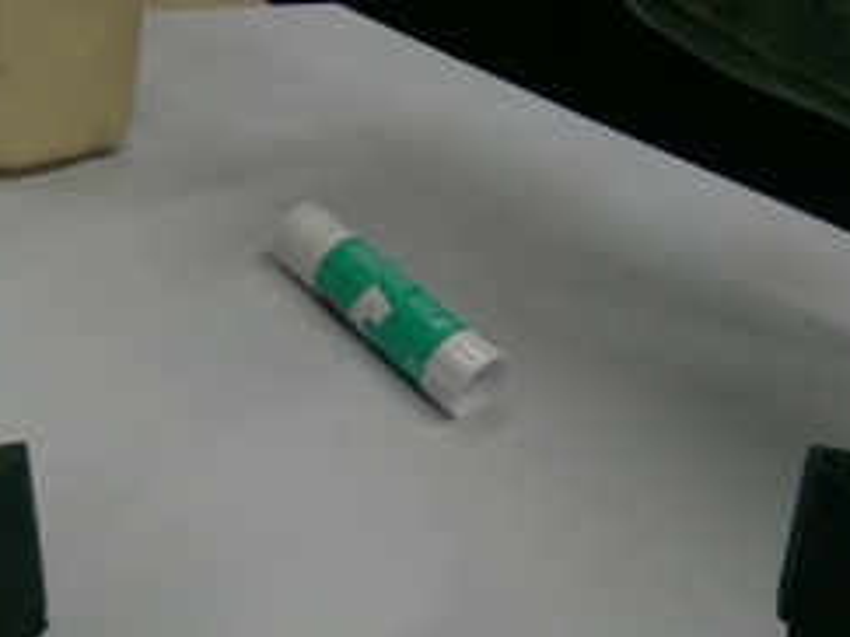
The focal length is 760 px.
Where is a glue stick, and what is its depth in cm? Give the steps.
Position in the image: (393, 313)
Edges: (361, 335), (410, 280)
Span in pixels = sqrt((410 - 361)^2 + (335 - 280)^2) = 74 px
Physical span: about 2.4 cm
Distance = focal length * physical span / span in pixels = 760 * 2.4 / 74 = 24.6 cm
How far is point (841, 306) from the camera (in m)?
0.413
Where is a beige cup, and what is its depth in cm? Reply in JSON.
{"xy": [5, 68], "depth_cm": 25.8}
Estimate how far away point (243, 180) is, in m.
0.340
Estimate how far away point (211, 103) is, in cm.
39.6
